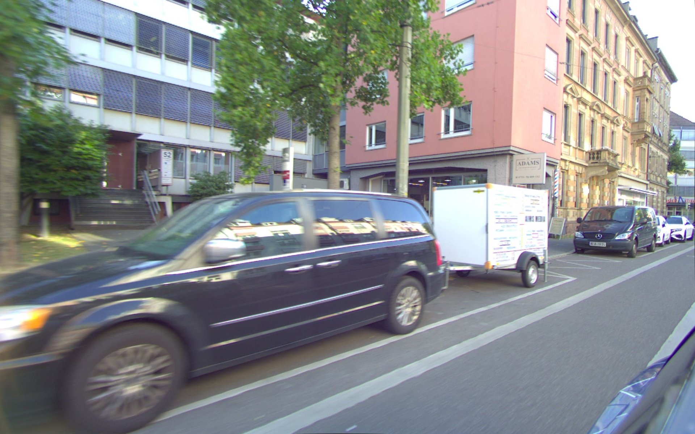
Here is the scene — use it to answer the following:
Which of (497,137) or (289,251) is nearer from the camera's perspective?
(289,251)

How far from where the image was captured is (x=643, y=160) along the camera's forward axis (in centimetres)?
3310

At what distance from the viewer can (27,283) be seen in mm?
2616

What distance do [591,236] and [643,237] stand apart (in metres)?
1.90

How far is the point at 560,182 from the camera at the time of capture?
19302 mm

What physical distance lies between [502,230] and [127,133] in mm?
20171

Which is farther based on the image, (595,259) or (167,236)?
(595,259)

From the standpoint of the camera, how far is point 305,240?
11.6ft

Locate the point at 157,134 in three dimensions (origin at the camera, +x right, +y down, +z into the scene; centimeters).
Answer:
(-1056, -427, 2044)

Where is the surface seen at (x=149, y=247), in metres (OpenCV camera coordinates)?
(-1.70, 0.29, 3.17)

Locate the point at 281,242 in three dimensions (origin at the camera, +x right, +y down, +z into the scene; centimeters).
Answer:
(-57, 27, 336)

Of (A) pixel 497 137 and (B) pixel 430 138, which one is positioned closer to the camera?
(A) pixel 497 137

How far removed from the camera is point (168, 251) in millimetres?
2907

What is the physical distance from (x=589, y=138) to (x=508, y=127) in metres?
11.2

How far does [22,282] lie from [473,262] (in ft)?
21.8

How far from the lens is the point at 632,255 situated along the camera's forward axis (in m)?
12.8

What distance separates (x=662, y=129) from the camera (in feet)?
125

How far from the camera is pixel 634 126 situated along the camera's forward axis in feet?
95.6

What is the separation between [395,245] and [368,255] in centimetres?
45

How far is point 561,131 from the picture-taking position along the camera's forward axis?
19.0 metres

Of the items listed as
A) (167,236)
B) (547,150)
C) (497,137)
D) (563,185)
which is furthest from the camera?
(563,185)

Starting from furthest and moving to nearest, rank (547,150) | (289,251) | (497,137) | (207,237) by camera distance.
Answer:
1. (497,137)
2. (547,150)
3. (289,251)
4. (207,237)

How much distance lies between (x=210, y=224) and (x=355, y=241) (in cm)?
162
